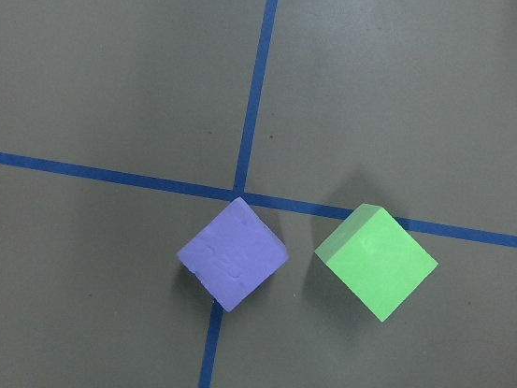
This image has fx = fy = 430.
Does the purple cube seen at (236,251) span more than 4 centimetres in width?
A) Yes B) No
A) Yes
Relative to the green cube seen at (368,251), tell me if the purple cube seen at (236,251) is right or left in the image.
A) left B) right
A) left
